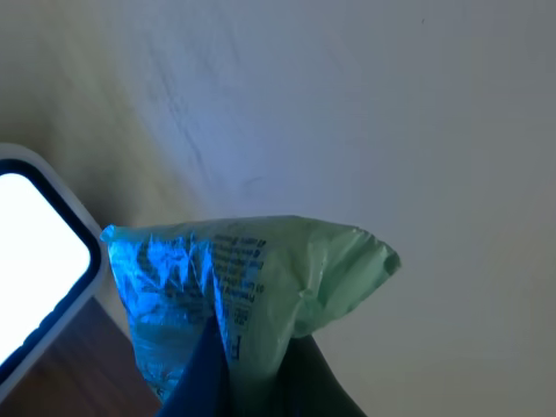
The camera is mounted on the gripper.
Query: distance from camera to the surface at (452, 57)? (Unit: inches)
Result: 6.6 inches
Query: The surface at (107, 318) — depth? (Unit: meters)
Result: 0.303 meters
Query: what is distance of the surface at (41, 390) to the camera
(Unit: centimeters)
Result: 23.5 centimeters
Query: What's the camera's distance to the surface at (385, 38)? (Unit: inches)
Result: 6.5 inches
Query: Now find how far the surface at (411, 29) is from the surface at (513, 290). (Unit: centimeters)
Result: 17.4 centimeters
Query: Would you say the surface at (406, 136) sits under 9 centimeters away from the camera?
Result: Nope
